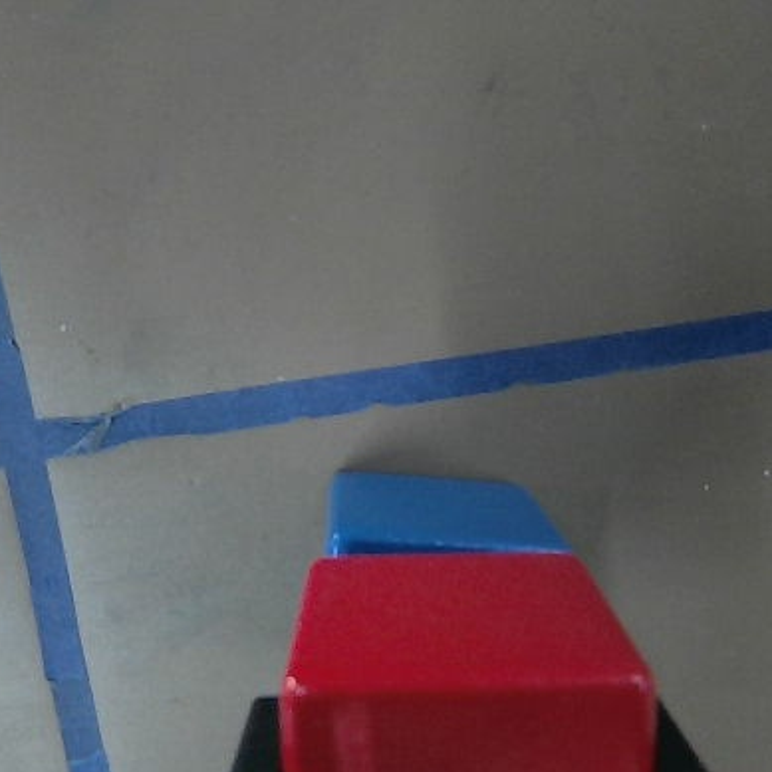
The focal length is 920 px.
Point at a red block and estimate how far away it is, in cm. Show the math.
Pixel: (467, 703)
Edge pixels: (282, 720), (653, 720)
Apparent size = 653 - 282 = 371 px
True size ~ 5.1 cm
Depth = focal length * true size / apparent size = 920 * 5.1 / 371 = 12.6 cm
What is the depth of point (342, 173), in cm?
21.5
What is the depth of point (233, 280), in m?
0.218
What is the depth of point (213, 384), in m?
0.222
